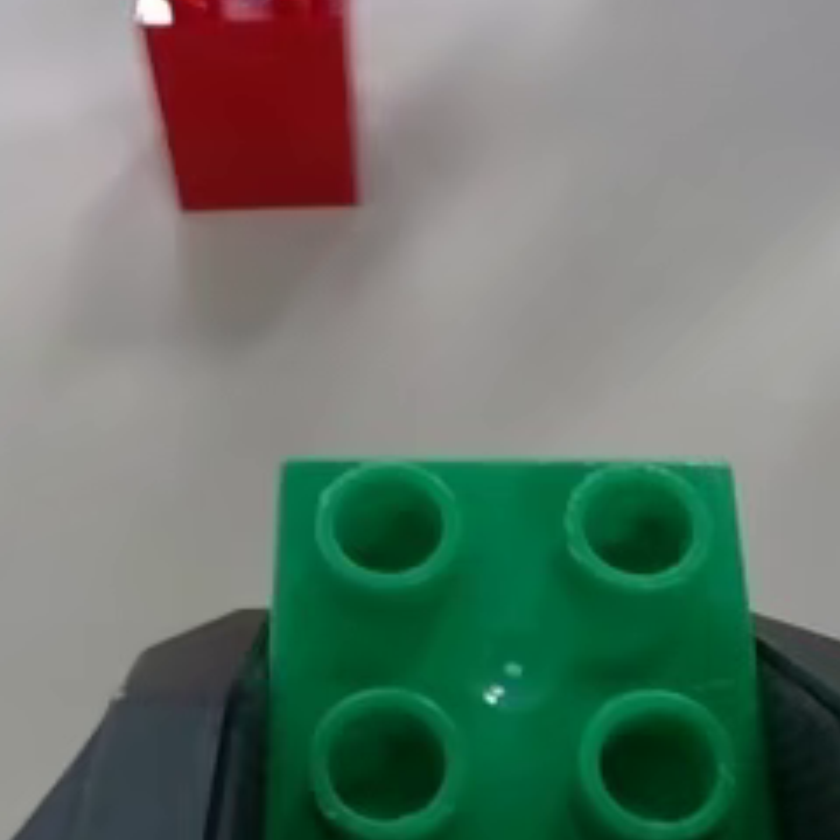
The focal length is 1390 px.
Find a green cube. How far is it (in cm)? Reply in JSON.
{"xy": [519, 820], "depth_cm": 8.1}
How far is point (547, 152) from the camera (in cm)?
24.2
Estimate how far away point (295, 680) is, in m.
0.084
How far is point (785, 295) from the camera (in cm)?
22.0
